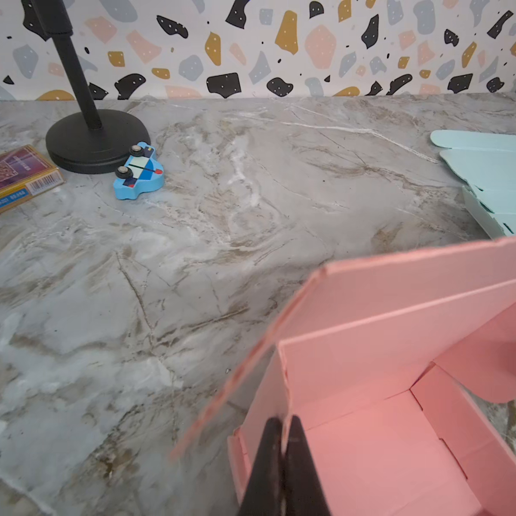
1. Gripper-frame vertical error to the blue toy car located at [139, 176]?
Up by 3.2 centimetres
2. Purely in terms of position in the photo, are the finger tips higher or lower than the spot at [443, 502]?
Higher
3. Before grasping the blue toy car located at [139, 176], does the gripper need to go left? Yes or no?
Yes
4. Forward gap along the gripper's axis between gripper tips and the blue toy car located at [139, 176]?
26.6 centimetres
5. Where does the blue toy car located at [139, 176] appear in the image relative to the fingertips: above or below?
Above
